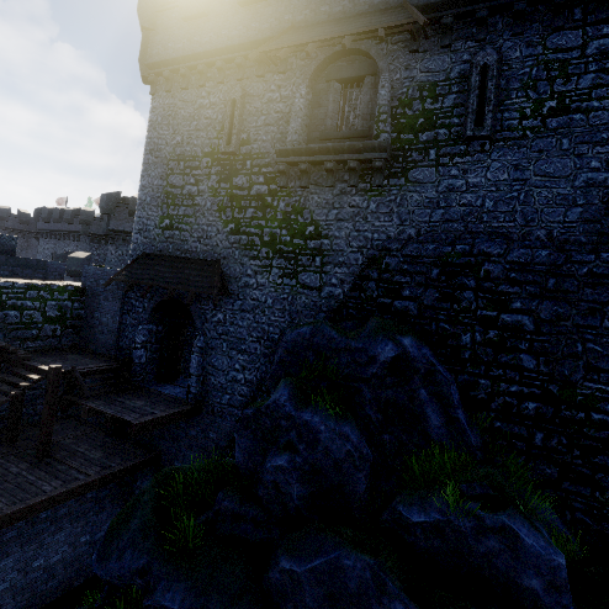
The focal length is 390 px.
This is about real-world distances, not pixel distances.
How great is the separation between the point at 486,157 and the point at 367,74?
5275 millimetres

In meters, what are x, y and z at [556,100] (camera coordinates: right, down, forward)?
(6.90, -5.59, 10.01)

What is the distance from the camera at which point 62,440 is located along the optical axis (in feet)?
54.9

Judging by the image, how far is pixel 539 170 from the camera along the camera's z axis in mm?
10223

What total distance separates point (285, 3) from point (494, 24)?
764 centimetres

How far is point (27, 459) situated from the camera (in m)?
15.0

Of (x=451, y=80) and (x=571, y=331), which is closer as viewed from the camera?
(x=571, y=331)

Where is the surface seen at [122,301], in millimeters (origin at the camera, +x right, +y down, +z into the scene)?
(-8065, -226, 18100)

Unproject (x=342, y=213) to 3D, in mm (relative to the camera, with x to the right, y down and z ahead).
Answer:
(1291, -3097, 13047)

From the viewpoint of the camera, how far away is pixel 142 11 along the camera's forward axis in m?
16.9

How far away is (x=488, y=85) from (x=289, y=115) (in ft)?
22.6

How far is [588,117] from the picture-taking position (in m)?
9.66

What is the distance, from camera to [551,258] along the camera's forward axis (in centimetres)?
984

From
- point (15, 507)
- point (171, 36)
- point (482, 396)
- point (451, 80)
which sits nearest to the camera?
point (482, 396)

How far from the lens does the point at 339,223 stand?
1309 centimetres

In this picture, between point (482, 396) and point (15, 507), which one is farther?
point (15, 507)

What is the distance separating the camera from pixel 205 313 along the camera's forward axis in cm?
1582

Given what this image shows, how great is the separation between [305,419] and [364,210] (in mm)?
6962

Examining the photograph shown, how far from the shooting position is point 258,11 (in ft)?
47.3

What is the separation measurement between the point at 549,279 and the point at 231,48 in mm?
14249

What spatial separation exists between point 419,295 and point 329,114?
24.5 feet

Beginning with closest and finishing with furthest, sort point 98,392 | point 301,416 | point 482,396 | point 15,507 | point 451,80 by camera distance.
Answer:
point 301,416 → point 482,396 → point 451,80 → point 15,507 → point 98,392

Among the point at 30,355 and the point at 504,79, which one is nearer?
the point at 504,79
